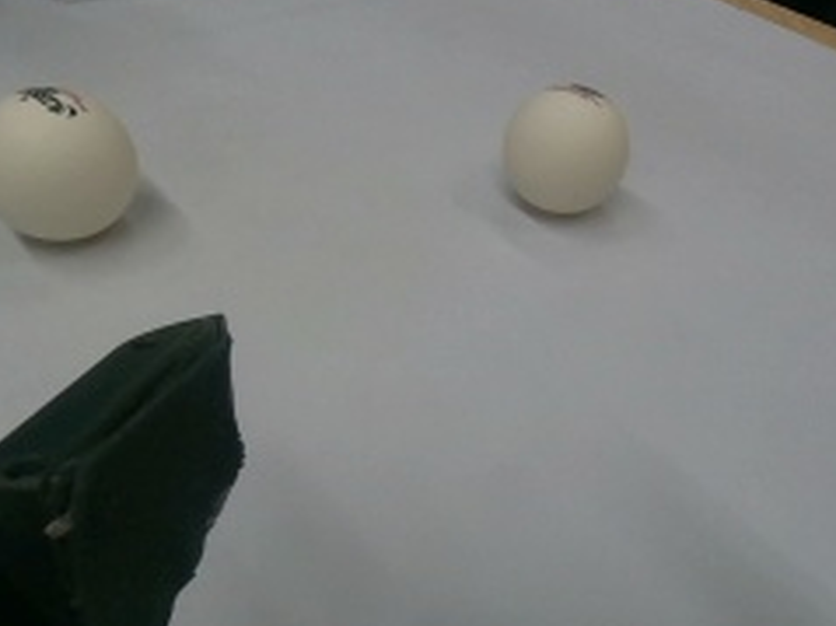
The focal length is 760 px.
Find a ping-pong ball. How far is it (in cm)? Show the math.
Location: (57, 169)
Edges: (55, 89), (55, 239)
Span in pixels = 239 - 89 = 150 px
Real span ≈ 3.8 cm
Depth = focal length · real span / span in pixels = 760 · 3.8 / 150 = 19.3 cm
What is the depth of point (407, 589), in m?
0.146
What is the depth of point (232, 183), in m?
0.240
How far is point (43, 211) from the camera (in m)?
0.190
